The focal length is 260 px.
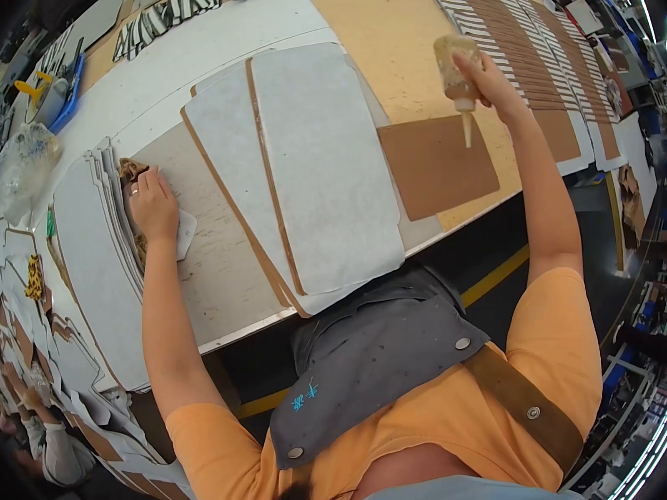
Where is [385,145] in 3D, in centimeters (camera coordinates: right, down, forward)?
(8.3, -16.6, 38.0)

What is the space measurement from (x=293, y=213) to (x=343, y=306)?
183 millimetres

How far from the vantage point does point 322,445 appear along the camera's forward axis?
0.177 m

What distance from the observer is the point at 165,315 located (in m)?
0.263

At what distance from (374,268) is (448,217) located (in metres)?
0.157

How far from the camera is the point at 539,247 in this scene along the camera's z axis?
261 mm

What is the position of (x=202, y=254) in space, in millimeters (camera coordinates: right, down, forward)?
(-207, 9, 369)

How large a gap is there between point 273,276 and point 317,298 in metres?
0.074

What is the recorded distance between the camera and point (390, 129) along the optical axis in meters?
0.378

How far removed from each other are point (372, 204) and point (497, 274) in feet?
3.607

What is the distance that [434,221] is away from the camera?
394mm

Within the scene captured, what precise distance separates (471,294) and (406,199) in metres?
1.010

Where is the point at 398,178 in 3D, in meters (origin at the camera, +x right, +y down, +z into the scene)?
(0.101, -0.112, 0.384)

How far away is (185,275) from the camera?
0.367 m

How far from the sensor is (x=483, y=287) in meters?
1.141

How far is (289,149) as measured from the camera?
36.8cm

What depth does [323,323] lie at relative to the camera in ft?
1.431
